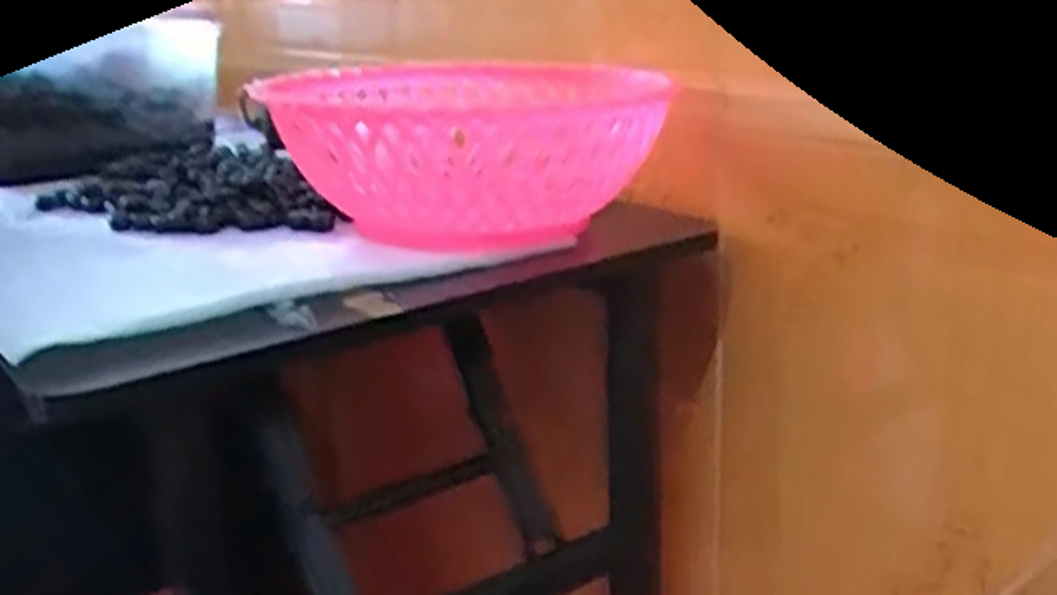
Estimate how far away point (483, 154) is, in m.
0.68
